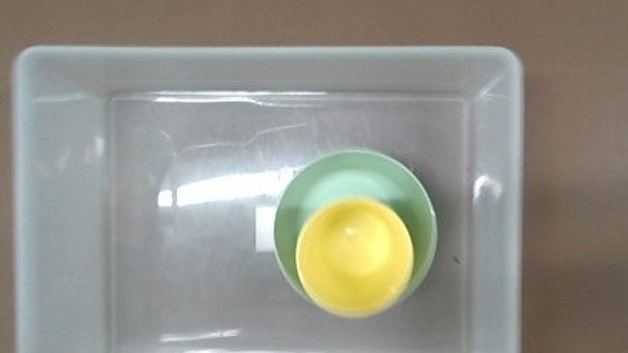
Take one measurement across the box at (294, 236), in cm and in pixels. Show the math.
Real size ≈ 32.3 cm
Edges: (14, 236), (521, 236)
Size in pixels = 521 − 14 = 507 px
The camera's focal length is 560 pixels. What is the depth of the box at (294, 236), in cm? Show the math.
Distance = focal length × real size / size in pixels = 560 × 32.3 / 507 = 35.7 cm
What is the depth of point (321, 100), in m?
0.447
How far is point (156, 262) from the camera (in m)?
0.448
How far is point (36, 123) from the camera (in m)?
0.361
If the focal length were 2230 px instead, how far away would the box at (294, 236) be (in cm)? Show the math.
Distance = focal length × real size / size in pixels = 2230 × 32.3 / 507 = 142.1 cm
